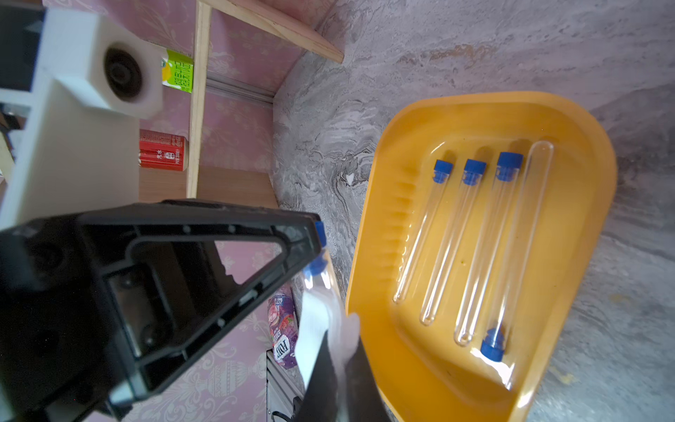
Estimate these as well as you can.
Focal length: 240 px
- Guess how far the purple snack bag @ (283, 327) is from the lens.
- The depth of the purple snack bag @ (283, 327) is 51.6 cm.
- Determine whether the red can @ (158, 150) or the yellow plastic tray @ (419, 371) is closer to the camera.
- Between the red can @ (158, 150) and the yellow plastic tray @ (419, 371), the one more in the foreground is the yellow plastic tray.
